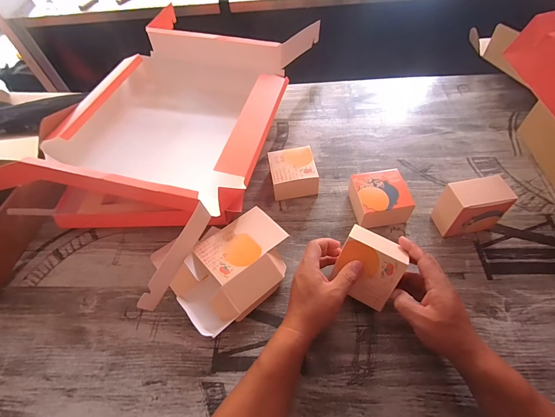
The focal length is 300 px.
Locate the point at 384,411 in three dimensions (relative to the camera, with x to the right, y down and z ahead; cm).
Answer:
(13.7, 26.1, 38.1)

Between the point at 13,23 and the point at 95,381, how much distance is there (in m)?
1.27

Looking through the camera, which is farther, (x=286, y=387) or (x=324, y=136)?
(x=324, y=136)

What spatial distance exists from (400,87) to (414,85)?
0.124 feet

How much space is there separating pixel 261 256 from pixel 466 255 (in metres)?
0.34

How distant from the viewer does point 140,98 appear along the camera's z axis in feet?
2.39

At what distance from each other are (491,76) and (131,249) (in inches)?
36.12

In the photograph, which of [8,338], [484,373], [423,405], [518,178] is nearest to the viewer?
[484,373]

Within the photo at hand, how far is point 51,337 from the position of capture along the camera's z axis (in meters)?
0.47

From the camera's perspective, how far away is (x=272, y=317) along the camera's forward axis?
461 mm

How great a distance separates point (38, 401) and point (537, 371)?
0.68 m

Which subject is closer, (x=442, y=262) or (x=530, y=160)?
(x=442, y=262)

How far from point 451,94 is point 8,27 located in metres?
1.43

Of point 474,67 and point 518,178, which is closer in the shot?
point 518,178

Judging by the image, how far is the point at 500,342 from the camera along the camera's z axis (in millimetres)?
415

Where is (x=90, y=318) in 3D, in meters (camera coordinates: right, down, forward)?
(-0.303, 0.179, 0.485)

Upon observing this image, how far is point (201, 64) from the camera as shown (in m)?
0.72

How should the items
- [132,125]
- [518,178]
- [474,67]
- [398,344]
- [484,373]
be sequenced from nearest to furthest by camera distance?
[484,373], [398,344], [518,178], [132,125], [474,67]

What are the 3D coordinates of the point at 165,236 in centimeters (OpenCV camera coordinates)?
(-21.0, 5.3, 56.4)

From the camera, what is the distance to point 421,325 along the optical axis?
1.161 ft

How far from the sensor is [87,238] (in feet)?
1.90

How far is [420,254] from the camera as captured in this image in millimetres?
401

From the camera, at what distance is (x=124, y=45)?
166.2cm
